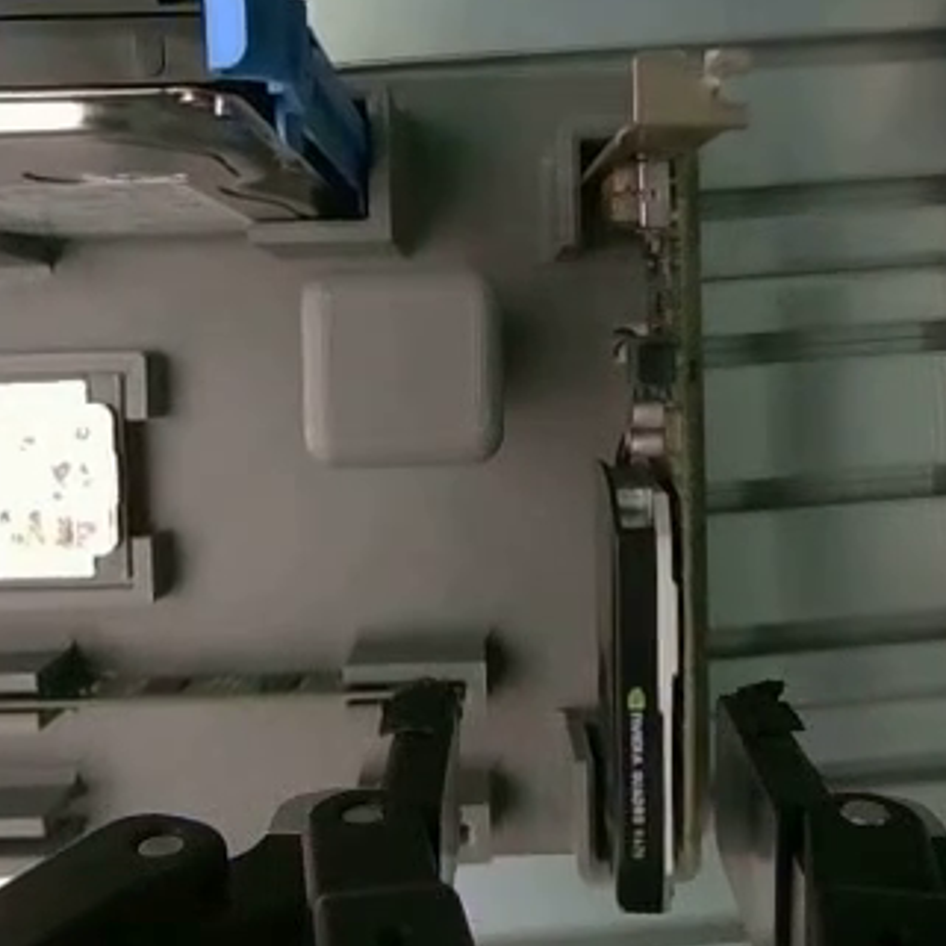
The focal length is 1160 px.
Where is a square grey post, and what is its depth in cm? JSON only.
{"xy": [399, 369], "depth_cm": 16.7}
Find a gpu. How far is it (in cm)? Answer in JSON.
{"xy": [643, 638], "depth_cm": 23.3}
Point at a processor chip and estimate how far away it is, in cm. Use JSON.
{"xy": [30, 473], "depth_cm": 29.0}
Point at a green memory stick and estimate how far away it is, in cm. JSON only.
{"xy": [207, 682], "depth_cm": 29.9}
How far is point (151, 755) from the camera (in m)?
0.306
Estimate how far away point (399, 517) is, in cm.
30.8
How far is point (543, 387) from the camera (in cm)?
30.8
